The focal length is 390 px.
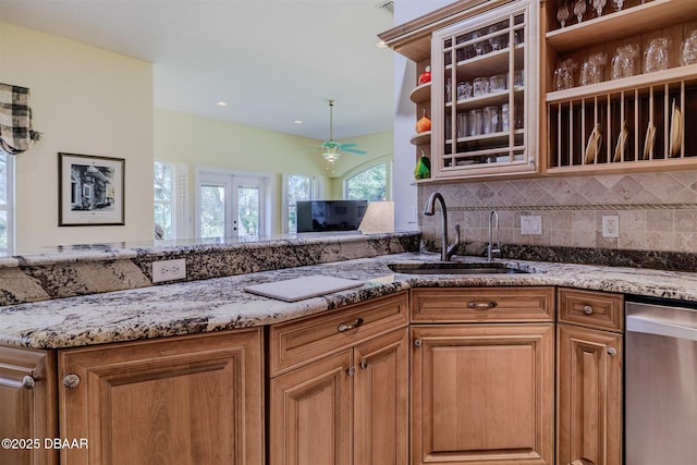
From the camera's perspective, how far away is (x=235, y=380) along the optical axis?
1012 mm

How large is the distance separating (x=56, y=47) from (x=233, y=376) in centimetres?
372

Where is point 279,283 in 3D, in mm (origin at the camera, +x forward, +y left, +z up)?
(1381, 246, -182)

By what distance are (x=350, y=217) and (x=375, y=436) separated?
5269mm

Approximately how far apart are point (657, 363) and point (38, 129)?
4318 millimetres

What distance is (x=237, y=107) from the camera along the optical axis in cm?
538

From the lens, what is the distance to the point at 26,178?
3201 millimetres

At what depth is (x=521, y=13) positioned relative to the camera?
188cm

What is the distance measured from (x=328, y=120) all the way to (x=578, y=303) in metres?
5.27

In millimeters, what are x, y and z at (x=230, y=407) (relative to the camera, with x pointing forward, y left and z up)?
(1008, 307, -455)

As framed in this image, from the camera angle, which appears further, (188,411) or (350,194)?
(350,194)

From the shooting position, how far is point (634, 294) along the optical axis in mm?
1372

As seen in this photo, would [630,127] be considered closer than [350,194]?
Yes

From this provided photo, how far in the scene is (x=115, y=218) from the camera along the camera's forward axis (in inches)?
145

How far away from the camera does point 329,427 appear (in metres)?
1.24

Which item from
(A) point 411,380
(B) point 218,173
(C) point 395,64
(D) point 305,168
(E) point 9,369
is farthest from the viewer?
(D) point 305,168

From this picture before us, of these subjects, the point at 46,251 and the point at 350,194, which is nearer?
the point at 46,251

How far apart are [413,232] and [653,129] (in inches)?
53.2

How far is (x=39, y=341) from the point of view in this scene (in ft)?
2.70

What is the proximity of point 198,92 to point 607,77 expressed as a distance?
14.2ft

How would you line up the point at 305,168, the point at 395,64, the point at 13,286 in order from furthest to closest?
1. the point at 305,168
2. the point at 395,64
3. the point at 13,286

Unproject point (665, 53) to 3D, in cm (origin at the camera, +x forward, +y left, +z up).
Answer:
(165, -135, 76)

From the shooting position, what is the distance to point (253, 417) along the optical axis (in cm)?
104
